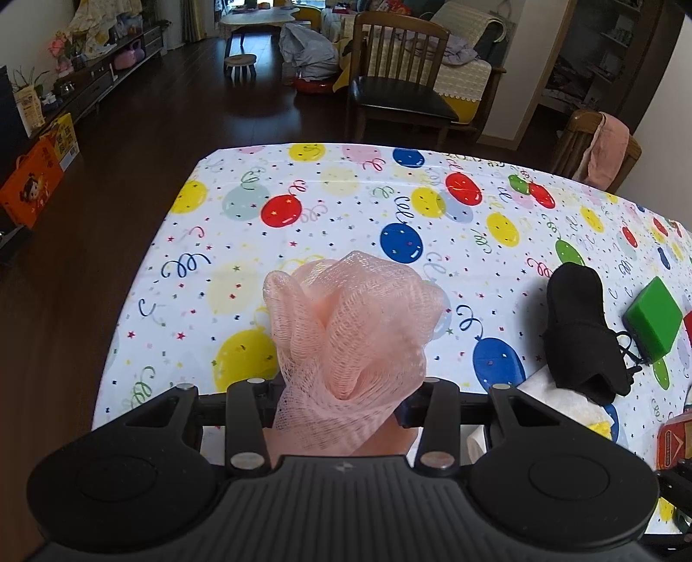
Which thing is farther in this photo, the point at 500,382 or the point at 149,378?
the point at 500,382

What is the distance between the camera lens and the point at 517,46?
4.134 ft

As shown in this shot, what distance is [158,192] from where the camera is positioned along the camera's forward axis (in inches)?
51.23

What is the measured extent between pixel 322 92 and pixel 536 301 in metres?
2.13

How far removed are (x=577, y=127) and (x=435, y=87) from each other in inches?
37.28

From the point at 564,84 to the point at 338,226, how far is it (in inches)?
139.55

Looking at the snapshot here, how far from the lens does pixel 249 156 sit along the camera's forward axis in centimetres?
31.8

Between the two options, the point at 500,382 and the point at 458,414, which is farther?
the point at 500,382

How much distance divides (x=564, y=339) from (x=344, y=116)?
1.94 metres

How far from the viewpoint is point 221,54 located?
2.54 m

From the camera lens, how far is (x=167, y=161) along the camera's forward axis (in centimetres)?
143.7

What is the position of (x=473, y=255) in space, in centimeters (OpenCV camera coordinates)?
(11.7, -2.9, 27.2)

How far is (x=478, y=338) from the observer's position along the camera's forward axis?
226 millimetres

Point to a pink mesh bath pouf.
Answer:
[350,320]

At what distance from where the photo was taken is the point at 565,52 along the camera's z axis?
218.7 cm

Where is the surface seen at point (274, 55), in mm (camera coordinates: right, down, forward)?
(-650, -2240, 2493)

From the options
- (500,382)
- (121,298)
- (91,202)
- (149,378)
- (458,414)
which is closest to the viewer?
(458,414)

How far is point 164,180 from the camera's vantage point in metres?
1.35
